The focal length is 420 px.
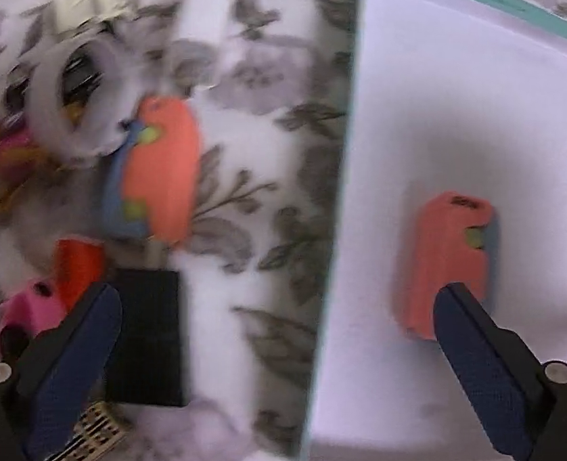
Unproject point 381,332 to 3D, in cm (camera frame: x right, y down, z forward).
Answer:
(4.5, 4.8, 18.4)

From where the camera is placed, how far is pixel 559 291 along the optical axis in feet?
0.65

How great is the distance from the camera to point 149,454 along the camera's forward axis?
0.520 ft

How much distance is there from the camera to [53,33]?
209 mm

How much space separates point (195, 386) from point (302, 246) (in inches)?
3.17

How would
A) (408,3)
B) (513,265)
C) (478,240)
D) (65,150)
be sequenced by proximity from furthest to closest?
(408,3)
(513,265)
(478,240)
(65,150)

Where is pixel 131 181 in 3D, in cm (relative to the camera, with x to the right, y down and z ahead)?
(-6.6, -2.0, 17.1)

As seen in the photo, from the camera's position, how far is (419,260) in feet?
0.60

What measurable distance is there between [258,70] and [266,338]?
5.57 inches

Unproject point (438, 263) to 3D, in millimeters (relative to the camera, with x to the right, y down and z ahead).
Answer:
(68, 16, 174)

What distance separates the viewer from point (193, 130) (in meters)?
0.18

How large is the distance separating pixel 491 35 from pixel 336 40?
0.392ft

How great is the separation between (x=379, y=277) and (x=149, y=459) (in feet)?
0.44

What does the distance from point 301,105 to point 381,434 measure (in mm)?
170

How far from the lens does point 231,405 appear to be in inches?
6.68

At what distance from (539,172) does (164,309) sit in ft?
0.72

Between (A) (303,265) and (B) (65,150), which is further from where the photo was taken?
(A) (303,265)

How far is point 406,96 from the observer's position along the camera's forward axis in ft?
0.72

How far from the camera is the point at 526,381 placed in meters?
0.07

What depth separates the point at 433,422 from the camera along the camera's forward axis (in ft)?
0.57

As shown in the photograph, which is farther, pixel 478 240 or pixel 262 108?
pixel 262 108

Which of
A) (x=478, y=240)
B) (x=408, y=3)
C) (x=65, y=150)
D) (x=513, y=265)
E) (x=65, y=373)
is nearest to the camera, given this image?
(x=65, y=373)
